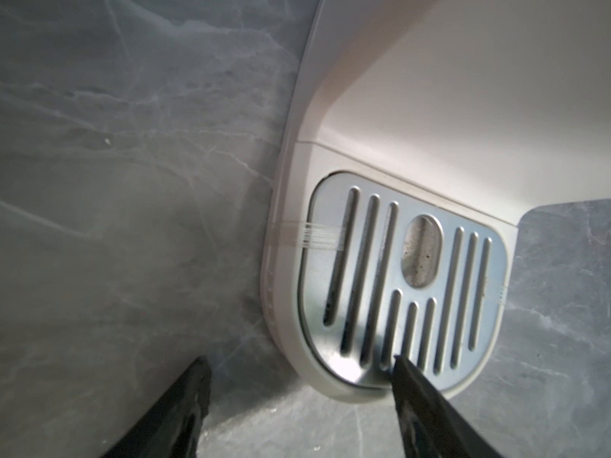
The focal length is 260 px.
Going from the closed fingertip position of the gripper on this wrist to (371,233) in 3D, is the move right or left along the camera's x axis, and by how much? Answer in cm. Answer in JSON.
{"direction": "right", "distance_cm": 2.6}

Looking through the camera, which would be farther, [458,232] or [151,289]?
[458,232]

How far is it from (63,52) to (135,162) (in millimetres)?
39

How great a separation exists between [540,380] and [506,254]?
11.3 centimetres

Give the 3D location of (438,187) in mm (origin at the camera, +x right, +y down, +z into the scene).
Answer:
(57, -17, 110)

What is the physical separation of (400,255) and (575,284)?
0.595 feet

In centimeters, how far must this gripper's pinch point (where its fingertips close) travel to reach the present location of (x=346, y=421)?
4.8

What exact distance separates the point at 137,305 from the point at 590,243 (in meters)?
0.29

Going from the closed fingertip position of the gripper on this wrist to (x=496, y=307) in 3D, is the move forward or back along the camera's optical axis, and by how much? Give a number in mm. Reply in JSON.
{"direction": "forward", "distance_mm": 26}

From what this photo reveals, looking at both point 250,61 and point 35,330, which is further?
point 250,61

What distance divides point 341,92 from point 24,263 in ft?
0.36

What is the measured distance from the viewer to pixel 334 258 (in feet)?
0.31

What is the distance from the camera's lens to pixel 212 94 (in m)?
0.10

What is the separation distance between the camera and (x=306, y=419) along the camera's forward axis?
11.4 centimetres

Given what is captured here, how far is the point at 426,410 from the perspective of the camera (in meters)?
0.08

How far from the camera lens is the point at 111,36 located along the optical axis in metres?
0.09

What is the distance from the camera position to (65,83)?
84mm

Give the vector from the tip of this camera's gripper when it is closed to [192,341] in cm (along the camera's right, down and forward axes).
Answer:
(-4.2, -0.9, 0.1)

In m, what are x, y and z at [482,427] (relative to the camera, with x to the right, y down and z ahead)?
(0.104, 0.109, 0.154)

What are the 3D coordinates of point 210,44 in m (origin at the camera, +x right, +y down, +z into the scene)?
(-0.038, -0.068, 0.100)

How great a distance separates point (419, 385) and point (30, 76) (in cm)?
15.5

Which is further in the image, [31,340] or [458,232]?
[458,232]

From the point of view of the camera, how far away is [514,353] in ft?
0.54

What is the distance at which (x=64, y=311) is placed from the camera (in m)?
0.08

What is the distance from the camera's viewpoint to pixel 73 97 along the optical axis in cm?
8.5
